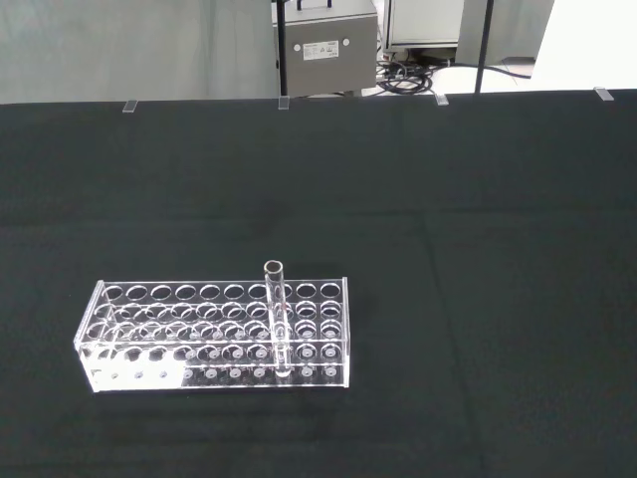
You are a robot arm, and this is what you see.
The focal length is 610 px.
**Question:** Relative to the camera, is the spot at <385, 82> nearer than the spot at <538, 369>?
**Answer:** no

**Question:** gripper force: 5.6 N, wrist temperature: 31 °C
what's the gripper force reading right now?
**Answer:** 5.6 N

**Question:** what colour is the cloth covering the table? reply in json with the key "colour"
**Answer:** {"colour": "black"}

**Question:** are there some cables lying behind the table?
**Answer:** Yes, there's a bundle of dark cables in the background.

**Question:** How do the spot at <69, 164> and the spot at <515, 452> compare, which is closer to the camera?
**Answer:** the spot at <515, 452>

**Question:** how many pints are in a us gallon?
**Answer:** 8 pints

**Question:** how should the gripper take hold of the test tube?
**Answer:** Grip it gently near the top and lift it straight up so it doesn't crack or catch on the rack.

**Question:** Tell me the distance from the camera to the test tube at <276, 317>.
**Answer:** 0.546 m

